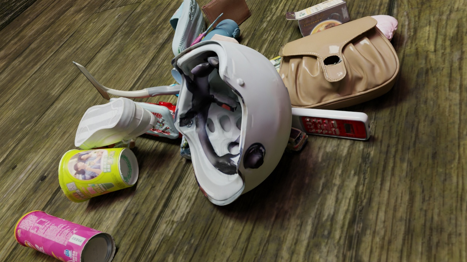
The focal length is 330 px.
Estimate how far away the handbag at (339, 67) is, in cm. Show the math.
Edge pixels: (285, 85), (394, 48)
Actual size across the line of sight ≈ 20.5 cm
Size in the image = √((394 - 285)² + (85 - 48)²) = 115 px
Distance = focal length × actual size / size in the image = 330 × 20.5 / 115 = 58.8 cm
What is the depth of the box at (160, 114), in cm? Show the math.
Edge pixels: (135, 102), (178, 137)
Actual size across the line of sight ≈ 12.7 cm
Size in the image = √((178 - 135)² + (137 - 102)²) = 55 px
Distance = focal length × actual size / size in the image = 330 × 12.7 / 55 = 76.2 cm
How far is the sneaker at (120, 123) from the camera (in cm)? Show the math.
Edge pixels: (74, 140), (156, 119)
Actual size across the line of sight ≈ 17.9 cm
Size in the image = √((156 - 74)² + (140 - 119)²) = 85 px
Distance = focal length × actual size / size in the image = 330 × 17.9 / 85 = 69.5 cm
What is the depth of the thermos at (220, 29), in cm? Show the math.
Edge pixels: (172, 75), (236, 24)
Actual size across the line of sight ≈ 21.4 cm
Size in the image = √((236 - 172)² + (75 - 24)²) = 82 px
Distance = focal length × actual size / size in the image = 330 × 21.4 / 82 = 86.1 cm
